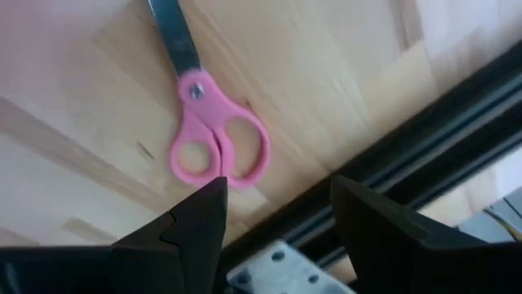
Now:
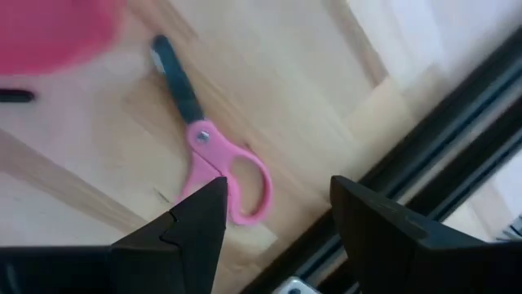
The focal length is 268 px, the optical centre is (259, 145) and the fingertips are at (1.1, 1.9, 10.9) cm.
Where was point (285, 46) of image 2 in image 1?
out of view
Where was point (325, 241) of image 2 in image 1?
[317, 212]
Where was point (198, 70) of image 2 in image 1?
[197, 7]
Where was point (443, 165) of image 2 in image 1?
[452, 145]
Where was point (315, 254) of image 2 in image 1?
[304, 222]
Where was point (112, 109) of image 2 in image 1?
[84, 46]
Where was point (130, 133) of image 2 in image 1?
[108, 78]
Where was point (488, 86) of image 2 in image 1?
out of view
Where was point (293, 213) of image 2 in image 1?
[287, 177]
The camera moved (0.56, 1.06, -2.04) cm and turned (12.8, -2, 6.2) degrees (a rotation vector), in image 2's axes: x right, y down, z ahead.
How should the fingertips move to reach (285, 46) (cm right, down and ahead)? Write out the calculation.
In image 1: out of view, so can't triangulate
Depth by eye ≈ 15.1 cm
Right of the camera = (x - centre x) * depth / focal length = (285 - 259) * 15.1 / 268 = 1.5 cm
Down from the camera = (y - centre y) * depth / focal length = (46 - 145) * 15.1 / 268 = -5.6 cm
From the fingertips = (right, down, depth) - fingertips = (1.5, -5.6, 15.1) - (1.1, 1.9, 10.9) = (0.4, -7.5, 4.2) cm
Would the fingertips close on that exact spot? no
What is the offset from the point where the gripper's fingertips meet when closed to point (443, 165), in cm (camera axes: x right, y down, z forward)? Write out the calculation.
In image 1: (452, 145)
Lens distortion: small
Corrected for the turn = (452, 145) rotated by (-12.8, 2, -6.2) degrees = (472, 184)
Shift in x = 472 - 443 = 29 px
Pixels from centre = 472 - 259 = 213 px
Depth = (focal length * move right - pixels from centre * move ahead) / shift = (268 * 0.56 - 213 * (-2.04)) / 29 = (150.08 - (-434.52)) / 29 = 584.6 / 29 = 20.2 cm
Right of the camera ≈ 14.1 cm
Down from the camera ≈ 1.5 cm
From the fingertips = (right, down, depth) - fingertips = (14.1, 1.5, 20.2) - (1.1, 1.9, 10.9) = (13.0, -0.4, 9.3) cm
Would the fingertips close on that exact spot? no
